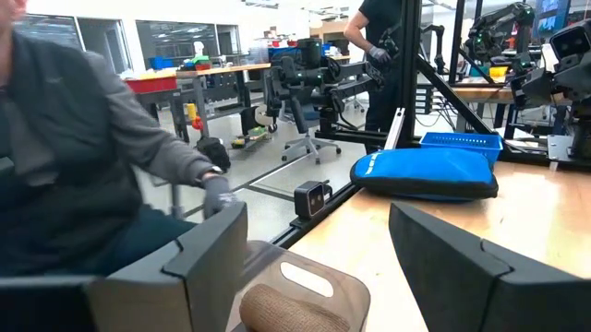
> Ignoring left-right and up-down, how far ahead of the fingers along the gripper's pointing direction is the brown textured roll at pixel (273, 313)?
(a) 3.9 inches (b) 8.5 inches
a
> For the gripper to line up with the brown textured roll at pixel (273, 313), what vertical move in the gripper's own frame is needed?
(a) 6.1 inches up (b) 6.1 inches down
b
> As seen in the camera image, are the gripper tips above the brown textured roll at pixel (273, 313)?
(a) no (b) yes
b
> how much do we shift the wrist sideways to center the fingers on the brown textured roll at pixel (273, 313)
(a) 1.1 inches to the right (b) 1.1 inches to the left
b
